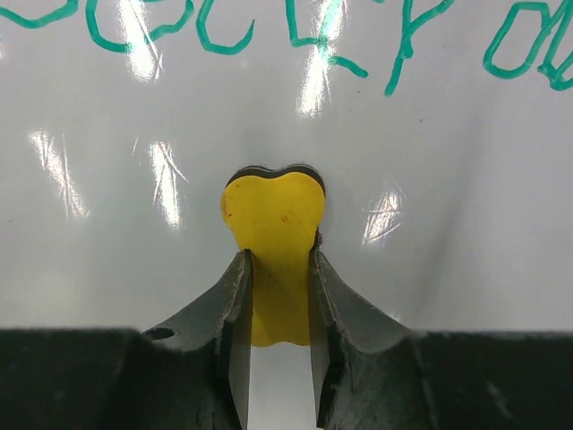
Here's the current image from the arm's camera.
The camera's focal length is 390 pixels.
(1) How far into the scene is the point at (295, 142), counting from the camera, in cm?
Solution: about 15.0 cm
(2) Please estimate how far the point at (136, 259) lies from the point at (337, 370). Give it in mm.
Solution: about 116 mm
